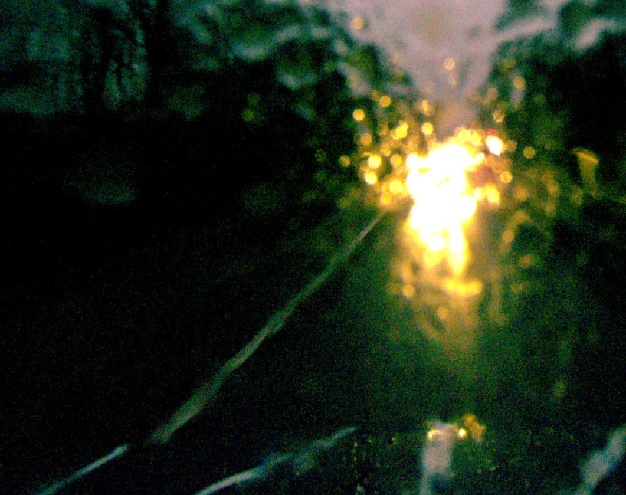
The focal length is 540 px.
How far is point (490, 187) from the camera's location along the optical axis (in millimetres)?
21683

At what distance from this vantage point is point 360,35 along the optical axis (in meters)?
40.5

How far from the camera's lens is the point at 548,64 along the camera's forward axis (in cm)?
5890

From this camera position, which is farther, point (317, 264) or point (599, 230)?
point (599, 230)

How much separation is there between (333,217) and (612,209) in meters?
7.79

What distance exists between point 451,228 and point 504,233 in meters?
1.50

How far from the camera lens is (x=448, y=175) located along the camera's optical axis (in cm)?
3095

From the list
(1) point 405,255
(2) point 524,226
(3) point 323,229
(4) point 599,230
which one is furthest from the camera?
(3) point 323,229

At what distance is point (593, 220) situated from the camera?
1119cm

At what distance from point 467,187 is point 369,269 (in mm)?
15642

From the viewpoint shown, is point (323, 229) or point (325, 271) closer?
point (325, 271)

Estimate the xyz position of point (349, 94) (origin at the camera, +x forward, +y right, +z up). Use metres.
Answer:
(41.23, 2.66, 11.77)

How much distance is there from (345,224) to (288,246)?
2962 mm

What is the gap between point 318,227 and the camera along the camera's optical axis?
13.8 m

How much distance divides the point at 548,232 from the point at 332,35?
3501cm

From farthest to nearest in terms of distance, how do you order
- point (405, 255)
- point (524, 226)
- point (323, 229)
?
point (323, 229) → point (524, 226) → point (405, 255)

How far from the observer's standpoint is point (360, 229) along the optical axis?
41.1 feet

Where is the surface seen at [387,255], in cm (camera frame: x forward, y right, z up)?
(893, 122, -16)

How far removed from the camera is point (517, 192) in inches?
766

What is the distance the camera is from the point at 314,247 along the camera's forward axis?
11.0m

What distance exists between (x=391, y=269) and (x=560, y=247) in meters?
3.01

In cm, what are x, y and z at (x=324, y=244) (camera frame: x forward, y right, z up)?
(1097, 25, 6)
